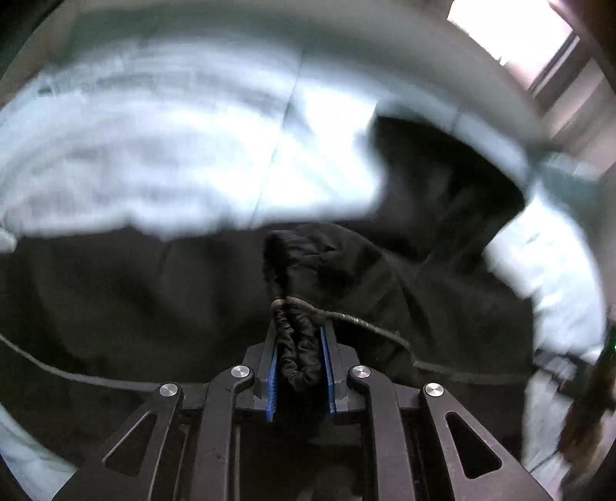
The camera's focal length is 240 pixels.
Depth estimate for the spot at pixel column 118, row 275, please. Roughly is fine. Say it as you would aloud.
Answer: Twelve centimetres
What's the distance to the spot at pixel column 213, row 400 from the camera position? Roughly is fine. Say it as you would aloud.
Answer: Six centimetres
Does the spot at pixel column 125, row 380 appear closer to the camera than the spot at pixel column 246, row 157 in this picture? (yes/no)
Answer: Yes
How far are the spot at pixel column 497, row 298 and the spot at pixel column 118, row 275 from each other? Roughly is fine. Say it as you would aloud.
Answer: Forty-one centimetres
